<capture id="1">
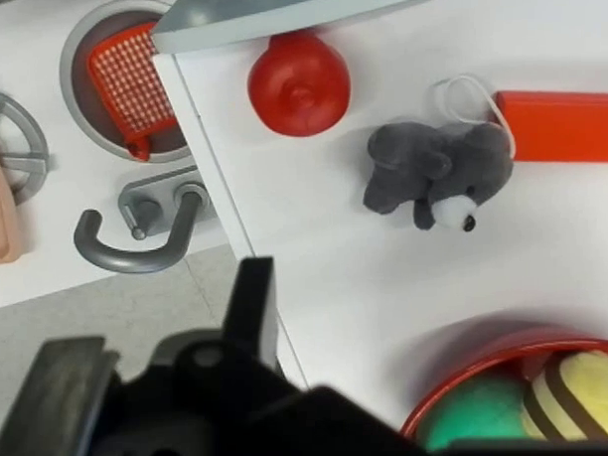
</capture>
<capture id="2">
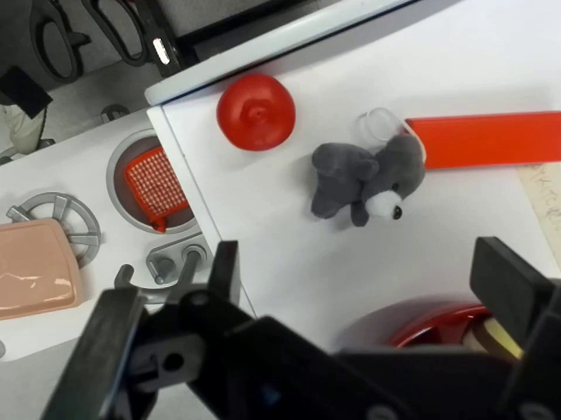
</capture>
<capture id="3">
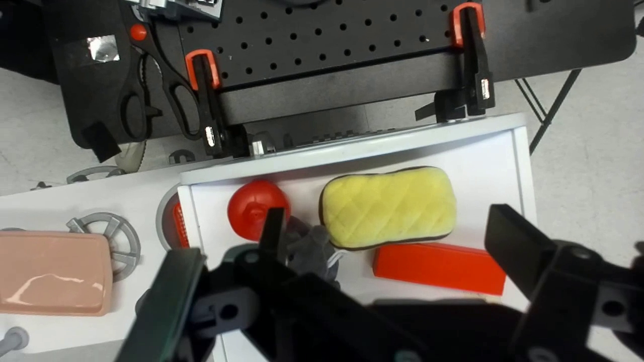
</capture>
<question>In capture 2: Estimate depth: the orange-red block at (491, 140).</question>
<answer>About 248 millimeters from the camera.</answer>
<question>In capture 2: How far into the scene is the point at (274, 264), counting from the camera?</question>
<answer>Depth: 281 millimeters.</answer>
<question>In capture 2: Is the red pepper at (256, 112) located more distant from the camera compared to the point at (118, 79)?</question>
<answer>Nope</answer>
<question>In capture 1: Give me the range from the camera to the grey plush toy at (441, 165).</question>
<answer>The depth is 295 millimeters.</answer>
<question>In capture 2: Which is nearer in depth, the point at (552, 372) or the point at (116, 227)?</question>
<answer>The point at (552, 372) is nearer the lens.</answer>
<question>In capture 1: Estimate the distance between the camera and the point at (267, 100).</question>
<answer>Close to 279 millimeters.</answer>
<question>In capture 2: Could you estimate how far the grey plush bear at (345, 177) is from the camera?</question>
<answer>That's 236 millimeters.</answer>
